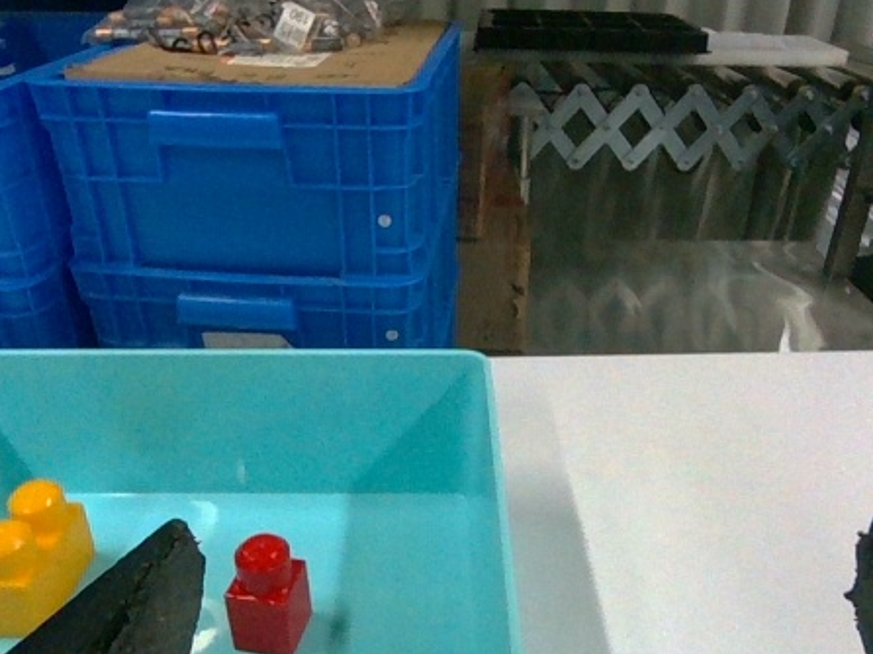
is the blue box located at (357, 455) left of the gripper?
Yes.

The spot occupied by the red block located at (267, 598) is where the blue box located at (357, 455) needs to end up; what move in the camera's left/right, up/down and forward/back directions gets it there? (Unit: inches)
Left 1.1 inches, then down 2.1 inches, then back 4.4 inches.

